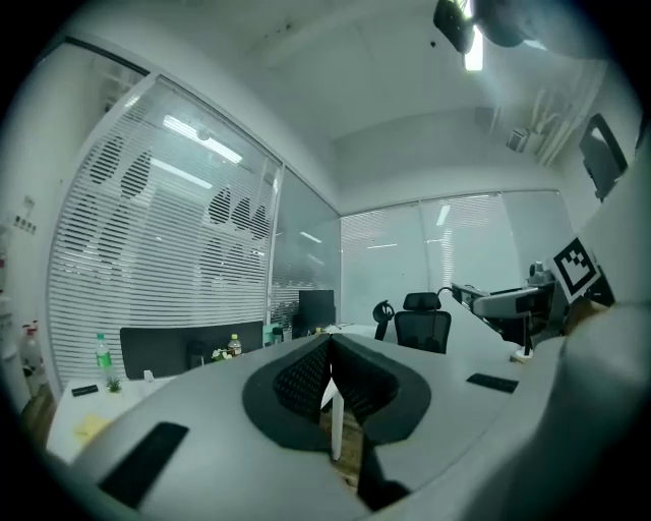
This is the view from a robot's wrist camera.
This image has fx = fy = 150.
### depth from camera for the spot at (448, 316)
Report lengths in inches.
42.8

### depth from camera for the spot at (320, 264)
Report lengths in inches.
68.7

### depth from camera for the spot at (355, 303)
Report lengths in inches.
77.8

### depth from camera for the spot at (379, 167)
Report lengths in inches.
80.6

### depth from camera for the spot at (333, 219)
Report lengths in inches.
82.5

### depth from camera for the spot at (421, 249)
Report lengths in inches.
66.3

